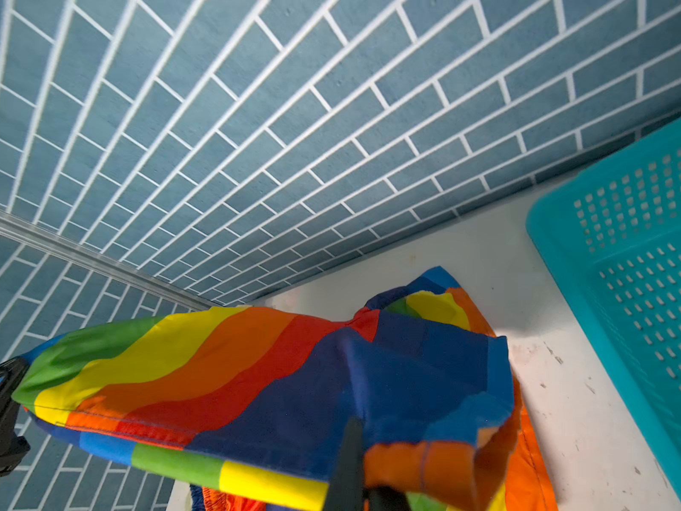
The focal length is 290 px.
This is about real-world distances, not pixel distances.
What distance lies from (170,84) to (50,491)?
77.0 cm

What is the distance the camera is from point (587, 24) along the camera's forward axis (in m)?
0.276

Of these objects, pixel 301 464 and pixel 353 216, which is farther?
pixel 353 216

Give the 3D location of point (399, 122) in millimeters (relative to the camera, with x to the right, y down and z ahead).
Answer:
(81, -165, 384)

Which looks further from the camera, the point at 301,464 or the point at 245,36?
the point at 245,36

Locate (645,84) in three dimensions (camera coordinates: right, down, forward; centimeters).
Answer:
(34.2, -18.0, 30.3)

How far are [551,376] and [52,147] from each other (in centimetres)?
76.9

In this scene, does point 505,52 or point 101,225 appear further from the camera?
point 101,225

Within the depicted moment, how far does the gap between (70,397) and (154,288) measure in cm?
71.1

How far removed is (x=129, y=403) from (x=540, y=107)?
47.5cm

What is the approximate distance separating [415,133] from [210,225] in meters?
0.441

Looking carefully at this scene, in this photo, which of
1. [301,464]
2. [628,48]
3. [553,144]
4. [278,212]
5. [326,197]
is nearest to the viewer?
[301,464]

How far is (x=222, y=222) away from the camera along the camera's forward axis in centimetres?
60.8

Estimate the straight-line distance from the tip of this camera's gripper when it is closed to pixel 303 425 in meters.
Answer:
0.040

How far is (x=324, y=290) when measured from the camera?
65.2 cm

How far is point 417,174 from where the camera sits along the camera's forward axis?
0.446m

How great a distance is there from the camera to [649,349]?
0.259m

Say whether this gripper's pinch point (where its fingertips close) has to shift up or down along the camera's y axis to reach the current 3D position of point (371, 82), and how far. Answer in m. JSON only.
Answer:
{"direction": "up", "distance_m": 0.247}

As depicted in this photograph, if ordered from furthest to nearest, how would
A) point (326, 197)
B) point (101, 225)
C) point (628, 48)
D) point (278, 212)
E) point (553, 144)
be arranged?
point (101, 225) → point (278, 212) → point (326, 197) → point (553, 144) → point (628, 48)

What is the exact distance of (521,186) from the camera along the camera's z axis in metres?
0.434

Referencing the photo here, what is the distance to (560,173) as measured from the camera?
40.5cm

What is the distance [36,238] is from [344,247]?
689mm

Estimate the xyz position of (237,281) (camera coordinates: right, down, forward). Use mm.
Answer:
(-277, 70, 813)

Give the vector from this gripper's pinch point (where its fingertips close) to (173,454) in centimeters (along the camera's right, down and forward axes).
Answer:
(-8.2, 3.1, 4.1)

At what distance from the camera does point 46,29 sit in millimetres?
355

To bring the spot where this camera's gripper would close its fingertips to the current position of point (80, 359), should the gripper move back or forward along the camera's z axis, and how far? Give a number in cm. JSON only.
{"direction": "forward", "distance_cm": 17.1}

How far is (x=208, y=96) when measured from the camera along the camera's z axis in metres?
0.394
